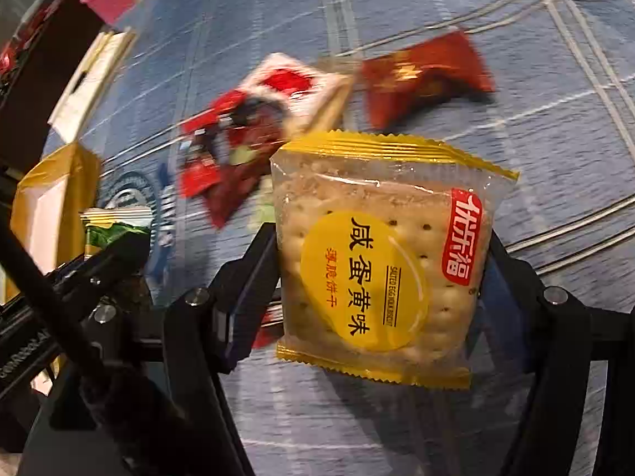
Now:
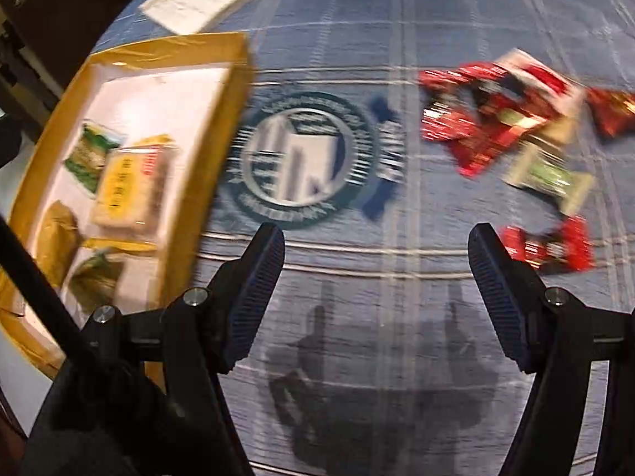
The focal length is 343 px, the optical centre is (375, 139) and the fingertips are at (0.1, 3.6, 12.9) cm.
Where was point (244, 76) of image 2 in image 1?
[82, 177]
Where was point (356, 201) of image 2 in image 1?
[148, 270]
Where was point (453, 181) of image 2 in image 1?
[208, 237]
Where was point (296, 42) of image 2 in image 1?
[124, 124]
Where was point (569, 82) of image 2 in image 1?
[324, 71]
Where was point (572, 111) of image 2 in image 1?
[314, 115]
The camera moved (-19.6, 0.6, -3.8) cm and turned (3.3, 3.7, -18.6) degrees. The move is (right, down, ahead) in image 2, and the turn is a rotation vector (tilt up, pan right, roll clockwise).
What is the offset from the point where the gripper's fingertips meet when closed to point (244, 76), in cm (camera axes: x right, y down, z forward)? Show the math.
Same point in image 1: (82, 177)
Lens distortion: too large to triangulate
Depth by eye ≈ 27.2 cm
Right of the camera ≈ -11.1 cm
Down from the camera ≈ -5.4 cm
Offset = (right, down, depth) - fingertips = (-11.1, -5.4, 27.2) - (0.1, 3.6, 12.9) = (-11.2, -9.0, 14.3) cm
Between the fingers? no
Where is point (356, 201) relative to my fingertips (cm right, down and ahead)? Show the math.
Same point in image 1: (148, 270)
Lens distortion: too large to triangulate
Depth by eye ≈ 22.6 cm
Right of the camera = (x - centre x) · depth / focal length = (356 - 375) · 22.6 / 343 = -1.3 cm
Down from the camera = (y - centre y) · depth / focal length = (201 - 139) · 22.6 / 343 = 4.1 cm
Offset = (right, down, depth) - fingertips = (-1.3, 4.1, 22.6) - (0.1, 3.6, 12.9) = (-1.4, 0.5, 9.7) cm
Between the fingers? no
